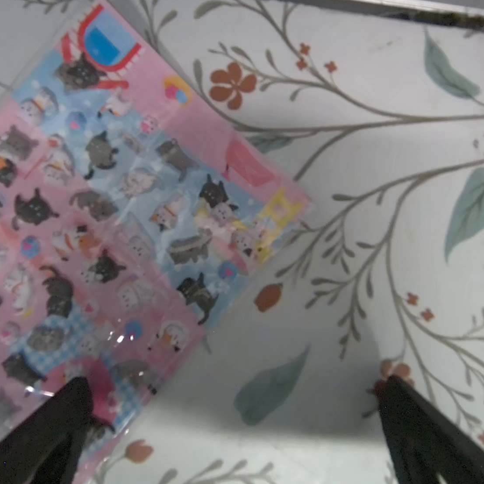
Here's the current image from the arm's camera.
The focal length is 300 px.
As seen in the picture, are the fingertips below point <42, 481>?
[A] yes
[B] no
B
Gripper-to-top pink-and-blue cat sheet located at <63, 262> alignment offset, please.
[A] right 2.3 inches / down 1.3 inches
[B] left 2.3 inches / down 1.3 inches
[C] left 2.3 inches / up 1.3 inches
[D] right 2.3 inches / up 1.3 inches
C
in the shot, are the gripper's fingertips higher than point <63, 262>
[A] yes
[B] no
B
